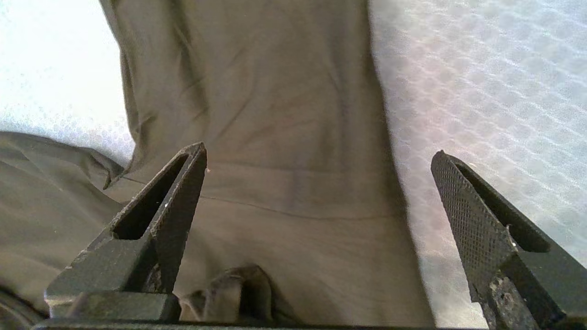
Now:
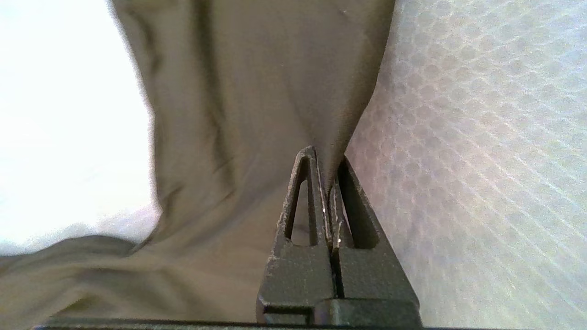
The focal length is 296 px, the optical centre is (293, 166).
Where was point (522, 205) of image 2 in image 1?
[485, 87]
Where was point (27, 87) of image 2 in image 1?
out of view
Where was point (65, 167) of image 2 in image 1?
[40, 120]
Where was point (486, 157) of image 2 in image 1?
[448, 43]
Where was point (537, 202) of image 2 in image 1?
[500, 82]
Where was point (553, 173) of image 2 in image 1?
[514, 49]
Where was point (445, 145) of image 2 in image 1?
[407, 38]
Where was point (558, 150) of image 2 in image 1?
[518, 23]
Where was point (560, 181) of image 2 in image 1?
[521, 56]
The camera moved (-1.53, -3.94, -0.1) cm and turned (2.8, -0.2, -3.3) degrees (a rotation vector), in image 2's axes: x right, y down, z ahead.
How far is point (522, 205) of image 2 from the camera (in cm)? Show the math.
Same point in image 1: (485, 87)
Lens distortion: small
Corrected for the turn = (485, 87) rotated by (-2.8, 0.2, 3.3) degrees = (488, 113)
Parallax in y = 113 - 205 = -92 px
Pixels from centre = 113 - 166 = -53 px
Depth = (focal length * move down - pixels from centre * move ahead) / parallax = (296 * (-3.94) - (-53) * (-0.1)) / (-92) = (-1166.24 - 5.3) / (-92) = -1171.54 / (-92) = 12.7 cm
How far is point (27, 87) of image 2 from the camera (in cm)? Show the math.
Same point in image 1: out of view, so can't triangulate
Depth by eye: about 26.4 cm
